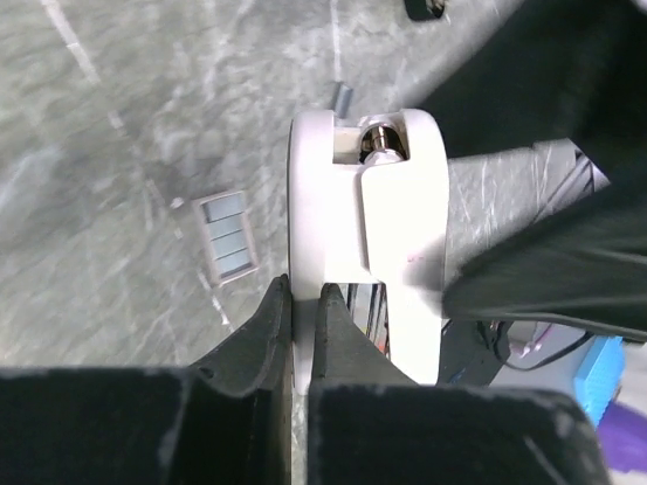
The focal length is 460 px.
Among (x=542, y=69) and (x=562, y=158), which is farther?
(x=562, y=158)

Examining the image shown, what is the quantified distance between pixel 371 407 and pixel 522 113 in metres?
0.15

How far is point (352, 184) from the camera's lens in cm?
10.8

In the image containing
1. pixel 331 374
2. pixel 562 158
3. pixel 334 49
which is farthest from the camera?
pixel 562 158

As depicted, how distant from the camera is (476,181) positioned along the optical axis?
0.50 m

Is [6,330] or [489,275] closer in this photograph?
[489,275]

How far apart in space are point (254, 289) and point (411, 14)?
0.28 meters

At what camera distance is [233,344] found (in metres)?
0.09

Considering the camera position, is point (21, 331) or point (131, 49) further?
point (131, 49)

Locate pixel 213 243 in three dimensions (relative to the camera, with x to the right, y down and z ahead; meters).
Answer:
(-0.069, 0.001, 0.289)

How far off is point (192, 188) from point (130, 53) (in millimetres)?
82

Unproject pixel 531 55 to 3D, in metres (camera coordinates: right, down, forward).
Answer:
(0.065, -0.058, 0.140)

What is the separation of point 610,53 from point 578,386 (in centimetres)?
69.7

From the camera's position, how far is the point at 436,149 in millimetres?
104

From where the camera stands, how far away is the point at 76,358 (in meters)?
0.25

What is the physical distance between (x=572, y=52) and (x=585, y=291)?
0.262 ft

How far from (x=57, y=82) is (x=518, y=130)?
217mm

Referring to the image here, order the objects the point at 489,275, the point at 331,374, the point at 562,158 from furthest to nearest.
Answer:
1. the point at 562,158
2. the point at 489,275
3. the point at 331,374

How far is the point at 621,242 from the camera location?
9.6 centimetres

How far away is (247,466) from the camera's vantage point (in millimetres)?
57

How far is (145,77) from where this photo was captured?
0.26m

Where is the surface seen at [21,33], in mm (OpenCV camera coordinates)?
(-143, -100, 216)

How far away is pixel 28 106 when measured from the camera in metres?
0.22
